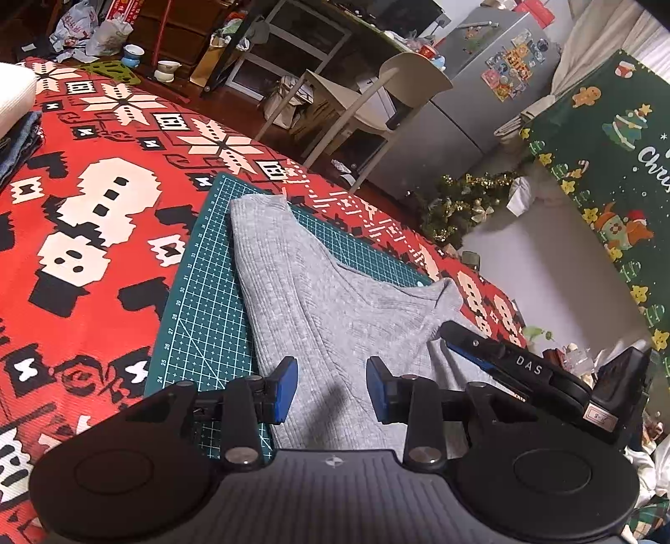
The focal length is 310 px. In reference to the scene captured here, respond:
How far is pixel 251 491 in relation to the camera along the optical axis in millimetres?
49

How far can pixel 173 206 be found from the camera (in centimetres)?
20.9

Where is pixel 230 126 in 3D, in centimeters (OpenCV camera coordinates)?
(-47.9, -76.3, 123.4)

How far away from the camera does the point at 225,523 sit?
0.040 m

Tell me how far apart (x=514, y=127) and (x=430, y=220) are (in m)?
0.687

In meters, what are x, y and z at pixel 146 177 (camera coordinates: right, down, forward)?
(-0.150, -0.092, 0.204)

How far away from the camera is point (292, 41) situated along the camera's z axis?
51.24 inches

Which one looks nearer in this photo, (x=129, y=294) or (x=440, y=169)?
(x=129, y=294)

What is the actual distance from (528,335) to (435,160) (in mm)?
1073

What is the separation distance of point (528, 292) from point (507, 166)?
0.703 m

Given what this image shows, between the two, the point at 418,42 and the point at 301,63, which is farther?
the point at 301,63

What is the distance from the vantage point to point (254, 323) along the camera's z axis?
0.185 meters

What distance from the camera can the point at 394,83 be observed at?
855mm

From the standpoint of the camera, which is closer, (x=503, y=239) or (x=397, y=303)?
(x=397, y=303)

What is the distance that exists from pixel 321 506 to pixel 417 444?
0.028 metres

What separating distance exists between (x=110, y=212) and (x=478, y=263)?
1.490 metres

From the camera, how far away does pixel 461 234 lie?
160.5 cm

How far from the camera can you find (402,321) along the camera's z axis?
11.18 inches

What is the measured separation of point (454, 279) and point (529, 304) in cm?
99.3

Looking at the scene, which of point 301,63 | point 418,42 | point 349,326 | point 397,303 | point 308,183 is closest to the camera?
point 349,326

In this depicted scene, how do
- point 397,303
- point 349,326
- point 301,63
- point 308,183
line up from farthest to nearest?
point 301,63, point 308,183, point 397,303, point 349,326

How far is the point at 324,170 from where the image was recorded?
1.509 meters

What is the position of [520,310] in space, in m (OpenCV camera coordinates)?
(0.842, 0.083, 1.229)
